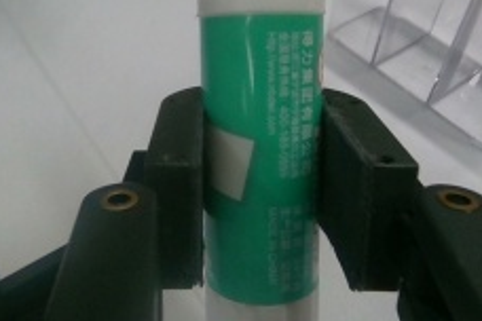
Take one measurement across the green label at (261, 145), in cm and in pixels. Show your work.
Actual size ≈ 5.8 cm
Endpoints: (261, 15), (261, 303)
Apparent size = 303 − 15 = 288 px
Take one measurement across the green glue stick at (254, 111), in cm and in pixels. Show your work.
Actual size ≈ 2.3 cm
Endpoints: (206, 111), (320, 111)
Apparent size = 320 − 206 = 114 px
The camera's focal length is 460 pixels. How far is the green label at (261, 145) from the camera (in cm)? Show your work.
Depth = focal length × actual size / apparent size = 460 × 5.8 / 288 = 9.3 cm
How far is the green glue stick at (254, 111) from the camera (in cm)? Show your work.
Depth = focal length × actual size / apparent size = 460 × 2.3 / 114 = 9.3 cm
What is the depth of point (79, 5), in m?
0.34
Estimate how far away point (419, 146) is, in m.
0.24
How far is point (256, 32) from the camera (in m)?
0.09
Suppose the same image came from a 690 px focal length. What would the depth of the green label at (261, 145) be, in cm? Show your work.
Depth = focal length × actual size / apparent size = 690 × 5.8 / 288 = 13.9 cm
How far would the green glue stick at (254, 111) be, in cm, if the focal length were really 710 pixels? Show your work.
Depth = focal length × actual size / apparent size = 710 × 2.3 / 114 = 14.3 cm
